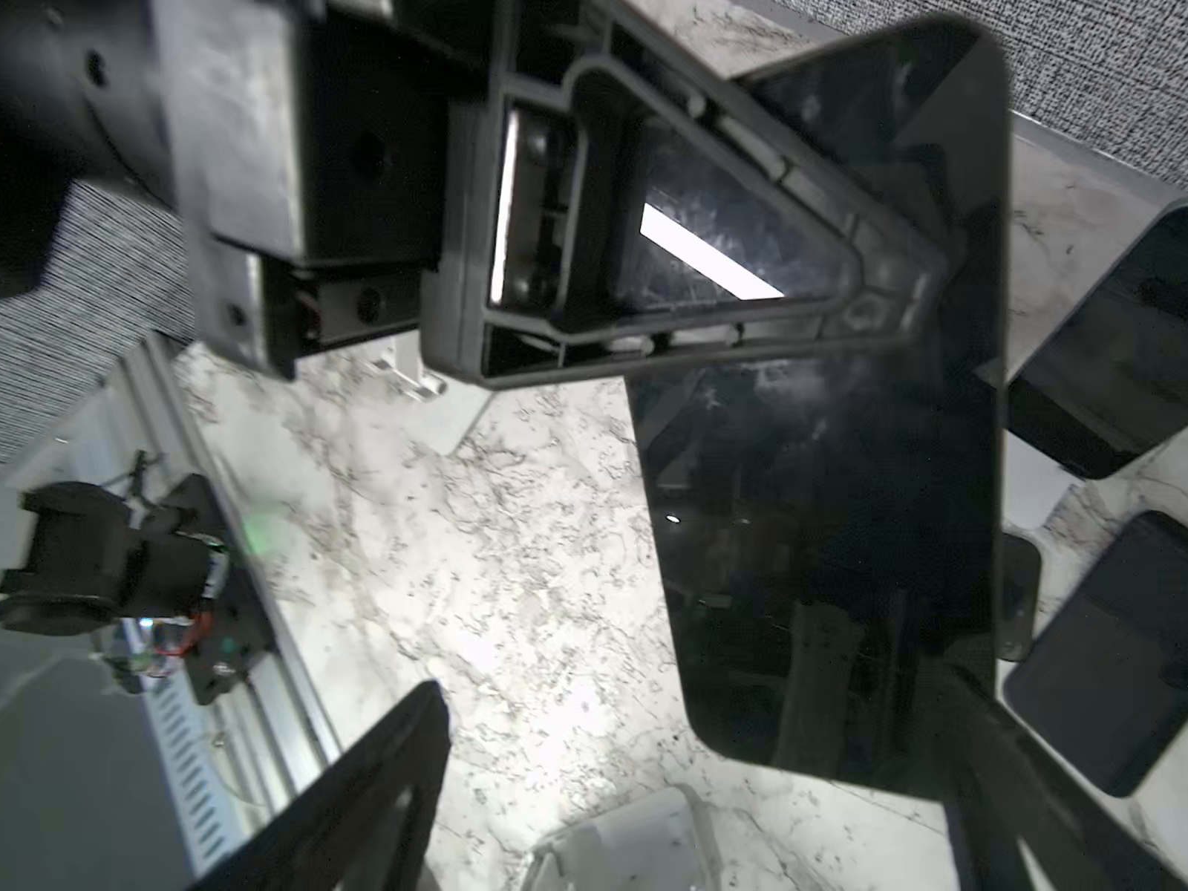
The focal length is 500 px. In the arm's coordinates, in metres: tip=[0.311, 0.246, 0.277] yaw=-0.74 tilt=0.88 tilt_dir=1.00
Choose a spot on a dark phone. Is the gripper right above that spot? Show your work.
Dark phone: at (1164, 610)
Going straight down, the gripper lands at: (686, 693)
Gap right in the picture ~ 0.250 m
Gap up in the picture ~ 0.027 m
Picture right, in the arm's axes = (cos(yaw), sin(yaw)) = (cos(-0.74), sin(-0.74)) = (0.738, -0.674)
Picture up, in the arm's axes = (-sin(yaw), cos(yaw)) = (0.674, 0.738)
Move = gap right * picture right + gap up * picture up = 0.250 * (0.738, -0.674) + 0.027 * (0.674, 0.738) = (0.203, -0.149) m
Target = tip + move = (0.311, 0.246) + (0.203, -0.149) = (0.514, 0.097) m
Length of the move = sqrt(0.203**2 + (-0.149)**2) = 0.252 m
Lined up (within 0.02 m)? 0.252 >= 0.02, so no
